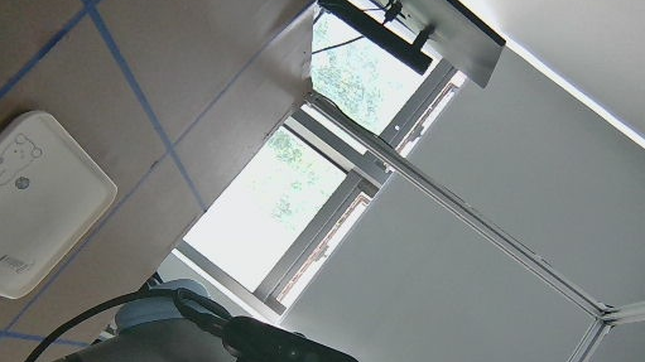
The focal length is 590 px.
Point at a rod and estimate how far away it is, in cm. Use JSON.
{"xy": [438, 193], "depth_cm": 144.9}
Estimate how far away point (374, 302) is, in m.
2.613
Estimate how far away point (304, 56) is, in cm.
126.4
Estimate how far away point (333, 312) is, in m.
2.619
